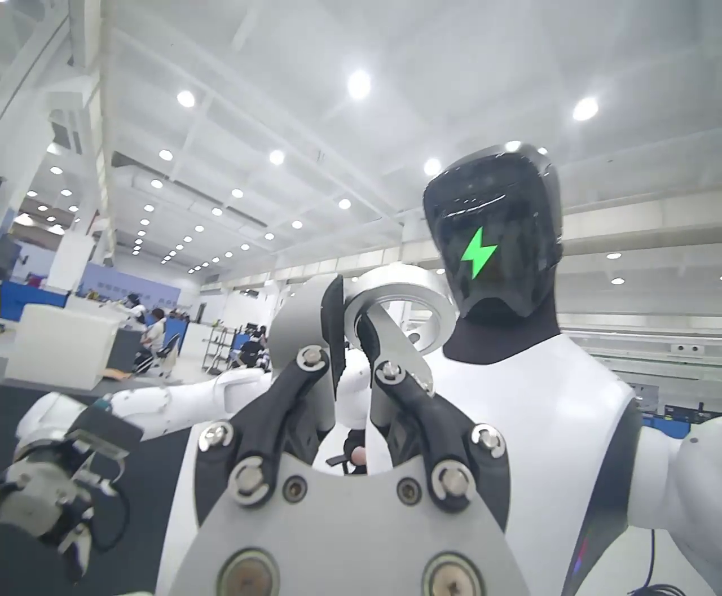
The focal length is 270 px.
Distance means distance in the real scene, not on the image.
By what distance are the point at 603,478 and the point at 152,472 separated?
1265mm

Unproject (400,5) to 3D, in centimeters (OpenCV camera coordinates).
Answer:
(68.7, -412.1, 346.3)

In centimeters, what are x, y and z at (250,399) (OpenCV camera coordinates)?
(-21.8, 21.3, 57.5)

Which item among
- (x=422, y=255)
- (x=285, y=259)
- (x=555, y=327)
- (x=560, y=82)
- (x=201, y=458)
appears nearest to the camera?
(x=201, y=458)

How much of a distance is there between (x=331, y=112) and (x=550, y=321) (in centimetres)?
583.8

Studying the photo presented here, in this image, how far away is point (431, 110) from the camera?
4.69 metres

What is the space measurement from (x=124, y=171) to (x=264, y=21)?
5.42 m

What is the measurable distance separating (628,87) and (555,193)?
20.294ft

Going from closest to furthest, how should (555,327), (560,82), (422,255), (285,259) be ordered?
(555,327) → (560,82) → (422,255) → (285,259)

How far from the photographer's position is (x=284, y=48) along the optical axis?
4.10 metres

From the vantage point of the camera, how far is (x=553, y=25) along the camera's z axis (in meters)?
3.29

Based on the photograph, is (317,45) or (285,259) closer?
(317,45)

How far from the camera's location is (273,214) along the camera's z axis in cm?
773.6

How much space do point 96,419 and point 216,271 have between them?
31.794ft

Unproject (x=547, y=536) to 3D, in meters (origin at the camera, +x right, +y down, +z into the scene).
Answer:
(0.161, 0.193, 0.202)

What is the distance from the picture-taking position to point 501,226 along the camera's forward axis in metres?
0.32

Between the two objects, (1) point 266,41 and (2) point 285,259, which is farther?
(2) point 285,259

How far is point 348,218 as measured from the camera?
7.49 m

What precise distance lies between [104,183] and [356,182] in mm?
6350

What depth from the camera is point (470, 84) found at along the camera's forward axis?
4224mm

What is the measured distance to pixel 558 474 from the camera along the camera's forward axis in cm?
21.3

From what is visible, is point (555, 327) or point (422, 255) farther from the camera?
point (422, 255)

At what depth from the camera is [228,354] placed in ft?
18.53
